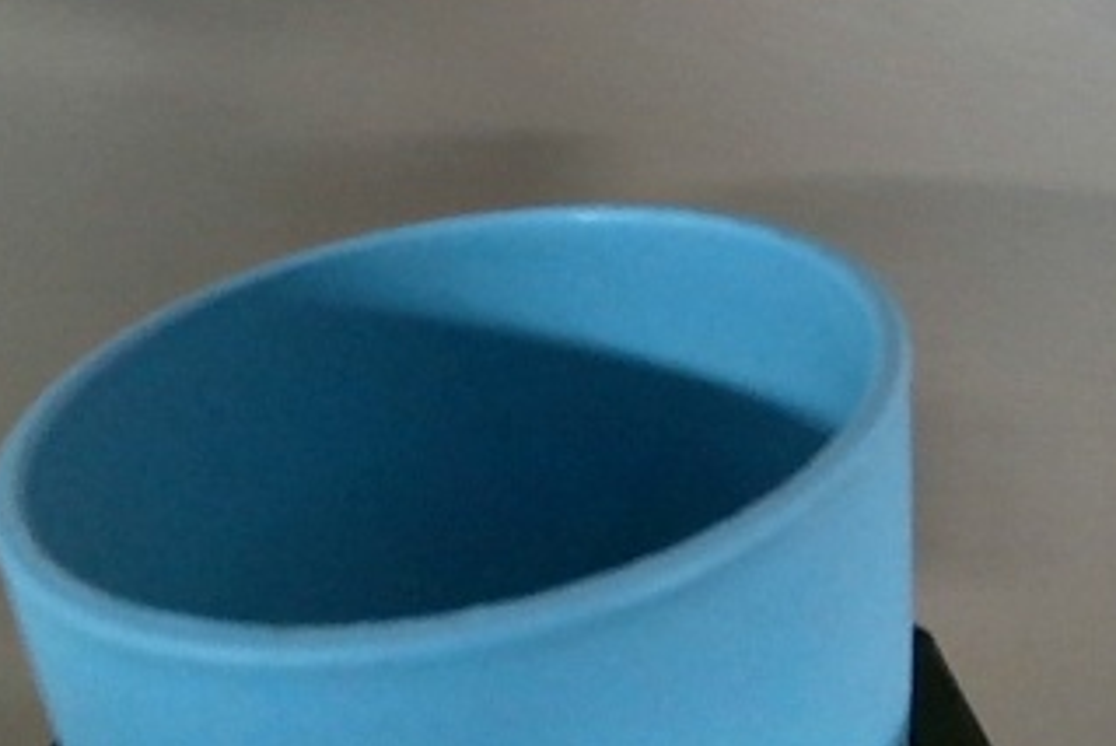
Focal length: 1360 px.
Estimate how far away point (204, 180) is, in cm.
19.2
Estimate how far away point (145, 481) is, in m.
0.126
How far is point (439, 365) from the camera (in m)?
0.146
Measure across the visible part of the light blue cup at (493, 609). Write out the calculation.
True span: about 6.7 cm
Endpoints: (15, 609), (911, 609)
Apparent span = 911 - 15 = 896 px
